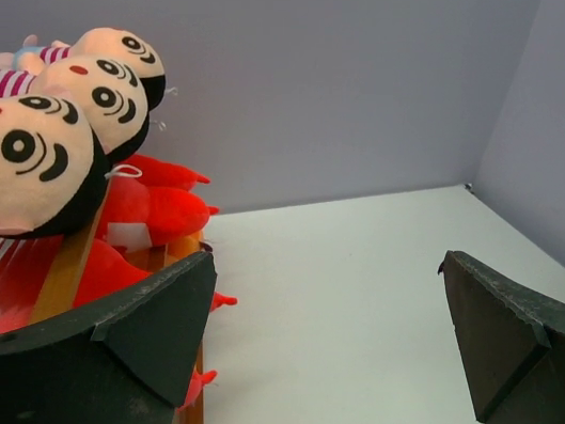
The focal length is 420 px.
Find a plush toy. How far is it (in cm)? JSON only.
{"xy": [105, 88], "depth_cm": 38.9}
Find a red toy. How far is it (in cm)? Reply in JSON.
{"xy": [160, 173], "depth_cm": 58.7}
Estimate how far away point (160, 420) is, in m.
0.10
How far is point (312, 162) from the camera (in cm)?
92.5
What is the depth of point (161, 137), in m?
0.75
